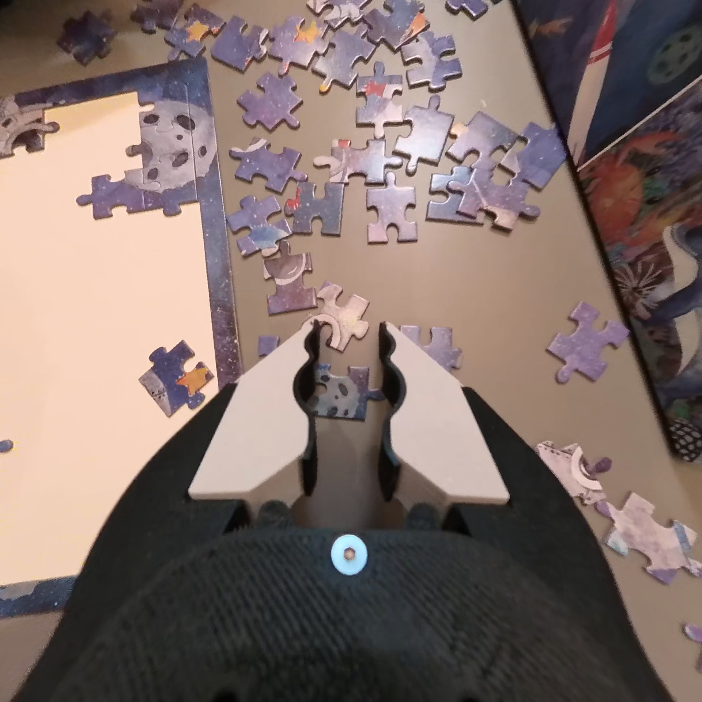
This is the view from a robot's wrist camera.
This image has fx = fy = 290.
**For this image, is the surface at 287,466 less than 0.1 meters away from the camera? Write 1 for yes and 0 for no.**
1

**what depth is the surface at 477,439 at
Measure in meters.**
The camera is 0.075 meters from the surface at 477,439.

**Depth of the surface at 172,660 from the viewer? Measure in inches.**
Maybe 1.5 inches.

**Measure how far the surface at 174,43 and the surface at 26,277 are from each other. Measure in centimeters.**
About 17.0 centimeters.

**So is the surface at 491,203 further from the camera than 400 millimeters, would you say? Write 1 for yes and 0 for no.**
0

